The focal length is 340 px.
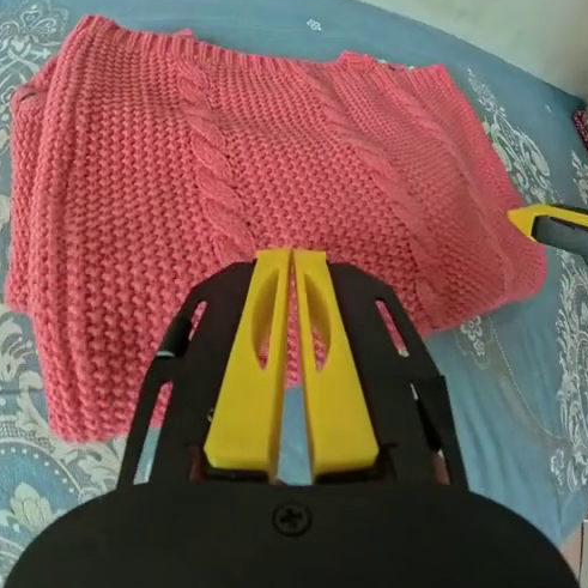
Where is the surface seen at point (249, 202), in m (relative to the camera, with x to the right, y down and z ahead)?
(-0.036, -0.074, 0.266)

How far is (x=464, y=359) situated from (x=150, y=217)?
0.371m

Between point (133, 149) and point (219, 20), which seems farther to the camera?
point (219, 20)

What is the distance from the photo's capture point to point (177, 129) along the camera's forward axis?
0.263m

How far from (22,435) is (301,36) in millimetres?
589

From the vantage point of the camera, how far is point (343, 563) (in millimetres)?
45

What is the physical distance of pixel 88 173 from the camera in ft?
0.730

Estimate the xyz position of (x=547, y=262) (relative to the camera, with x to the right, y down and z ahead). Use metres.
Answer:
(0.459, -0.047, 0.507)

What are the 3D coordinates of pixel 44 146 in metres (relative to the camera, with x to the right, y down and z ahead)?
(-0.197, -0.112, 0.205)

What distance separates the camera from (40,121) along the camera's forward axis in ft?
0.716

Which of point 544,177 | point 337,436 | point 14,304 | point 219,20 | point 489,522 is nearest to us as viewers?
point 489,522

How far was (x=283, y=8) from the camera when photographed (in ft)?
1.376

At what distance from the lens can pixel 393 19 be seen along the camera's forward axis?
54.1 centimetres

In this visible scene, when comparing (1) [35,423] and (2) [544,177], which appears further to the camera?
(2) [544,177]

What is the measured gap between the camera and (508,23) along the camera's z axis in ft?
2.053

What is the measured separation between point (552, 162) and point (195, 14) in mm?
849

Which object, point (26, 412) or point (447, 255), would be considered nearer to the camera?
point (26, 412)

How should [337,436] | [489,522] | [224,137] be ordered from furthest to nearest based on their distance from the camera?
[224,137] → [337,436] → [489,522]

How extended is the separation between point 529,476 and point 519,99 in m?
0.873

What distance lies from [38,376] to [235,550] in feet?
0.862

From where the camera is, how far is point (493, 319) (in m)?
0.414

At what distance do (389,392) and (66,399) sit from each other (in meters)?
0.198

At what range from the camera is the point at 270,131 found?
311 mm
